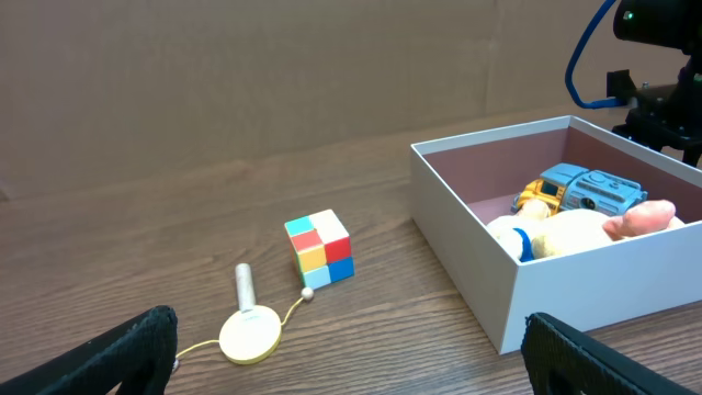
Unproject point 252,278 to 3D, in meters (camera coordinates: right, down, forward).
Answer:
(-0.100, 0.079, 0.358)

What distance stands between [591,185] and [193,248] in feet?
1.35

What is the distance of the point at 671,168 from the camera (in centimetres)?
29.6

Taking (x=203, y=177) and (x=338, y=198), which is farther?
(x=203, y=177)

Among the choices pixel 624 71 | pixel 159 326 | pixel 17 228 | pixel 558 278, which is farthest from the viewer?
pixel 17 228

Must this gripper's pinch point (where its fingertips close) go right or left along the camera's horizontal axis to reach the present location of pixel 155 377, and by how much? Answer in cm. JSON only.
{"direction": "left", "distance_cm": 4.7}

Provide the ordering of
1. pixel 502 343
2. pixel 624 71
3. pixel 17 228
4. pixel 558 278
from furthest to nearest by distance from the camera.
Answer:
pixel 17 228
pixel 624 71
pixel 502 343
pixel 558 278

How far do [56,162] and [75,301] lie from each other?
303 millimetres

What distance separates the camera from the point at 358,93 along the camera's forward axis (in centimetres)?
58.4

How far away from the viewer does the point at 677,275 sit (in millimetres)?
258

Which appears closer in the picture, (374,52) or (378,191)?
(378,191)

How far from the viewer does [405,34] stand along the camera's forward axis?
55.3 cm

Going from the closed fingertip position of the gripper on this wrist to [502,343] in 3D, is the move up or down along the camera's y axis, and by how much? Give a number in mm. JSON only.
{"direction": "down", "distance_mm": 71}

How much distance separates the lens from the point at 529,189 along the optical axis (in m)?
0.36

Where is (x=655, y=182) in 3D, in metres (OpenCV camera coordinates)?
(0.269, -0.015, 0.312)

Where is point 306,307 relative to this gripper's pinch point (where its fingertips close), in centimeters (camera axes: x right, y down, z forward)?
(-4.0, 6.4, 22.4)

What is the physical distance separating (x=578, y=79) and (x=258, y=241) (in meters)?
0.64

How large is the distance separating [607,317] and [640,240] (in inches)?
3.10

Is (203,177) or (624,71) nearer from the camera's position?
(624,71)

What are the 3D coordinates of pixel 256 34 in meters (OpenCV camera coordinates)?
(-0.138, -0.236, 0.509)

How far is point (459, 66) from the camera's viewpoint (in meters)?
0.60

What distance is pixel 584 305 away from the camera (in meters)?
0.25

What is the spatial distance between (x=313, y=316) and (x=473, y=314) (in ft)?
0.45

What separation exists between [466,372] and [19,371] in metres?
0.36

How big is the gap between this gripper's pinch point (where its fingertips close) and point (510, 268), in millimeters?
160

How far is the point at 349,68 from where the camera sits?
22.07 inches

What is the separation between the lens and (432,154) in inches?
14.91
